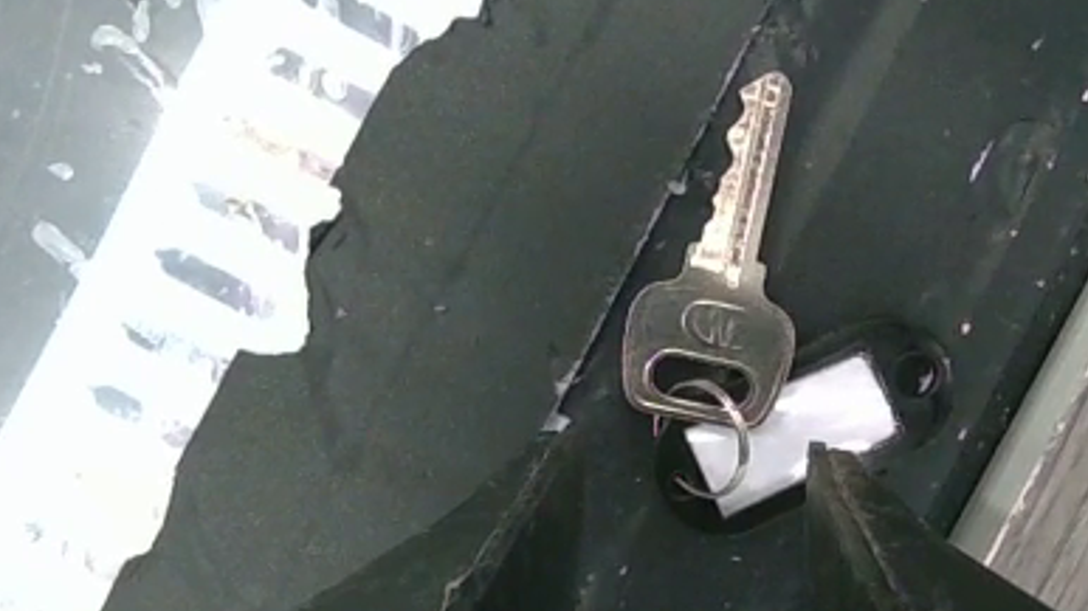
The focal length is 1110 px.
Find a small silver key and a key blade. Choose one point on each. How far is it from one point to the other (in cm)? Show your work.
Small silver key: at (714, 322), depth ≈ 16.3 cm
Key blade: at (725, 252), depth ≈ 16.3 cm
Gap in the image plane ≈ 1.1 cm
Depth gap = 16.3 - 16.3 = 0.0 cm
Distance = √(gap in the image plane² + depth gap²) = √(1.1² + 0.0²) = 1.1 cm
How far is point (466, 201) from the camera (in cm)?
15.8
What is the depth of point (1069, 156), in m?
0.17
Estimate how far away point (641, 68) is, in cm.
16.0
